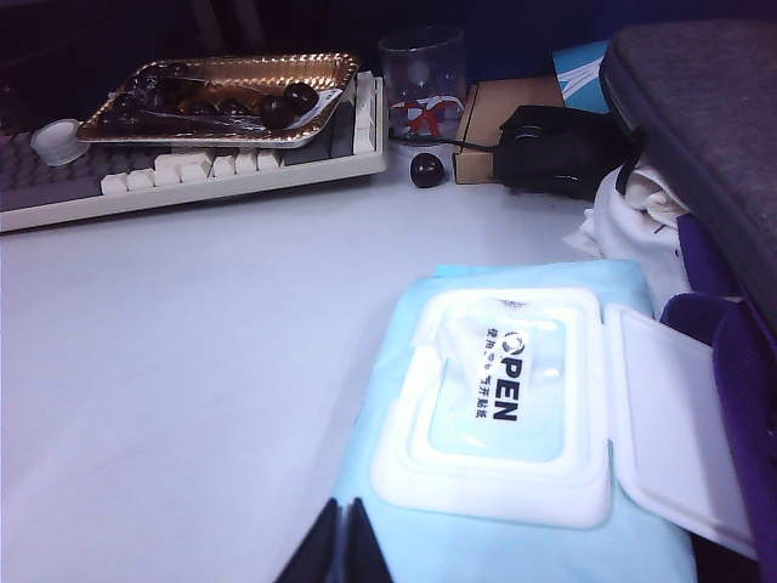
Suppose a leash fixed at the camera lets a toy go as far as the black mouse at most. Could the toy get to the sky blue wet wipes packet located at x=510, y=554?
=> yes
Discarding the one that sits higher in the picture, which of the sky blue wet wipes packet located at x=510, y=554 or the black mouse is kept?
=> the sky blue wet wipes packet
In a coordinate system for this image where y increases upward, would the black mouse get a higher y value than the sky blue wet wipes packet located at x=510, y=554?
=> yes
Say someone nudges the black mouse straight away from the middle of the picture. Would it slide left or right?
=> right
